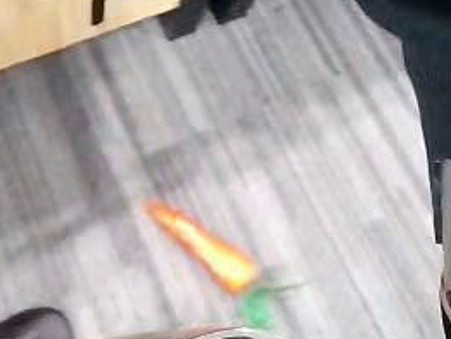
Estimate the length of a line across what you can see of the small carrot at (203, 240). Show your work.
True size ≈ 14.2 cm
Edge pixels: (165, 204), (250, 285)
Size in pixels = √((250 - 165)² + (285 - 204)²) = 117 px
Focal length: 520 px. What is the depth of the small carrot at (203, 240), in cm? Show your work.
Depth = focal length × true size / size in pixels = 520 × 14.2 / 117 = 63.1 cm
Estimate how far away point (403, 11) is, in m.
0.070
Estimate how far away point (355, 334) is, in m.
0.635
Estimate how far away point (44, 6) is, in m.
0.516
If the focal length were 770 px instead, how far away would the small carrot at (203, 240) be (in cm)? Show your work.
Depth = focal length × true size / size in pixels = 770 × 14.2 / 117 = 93.5 cm
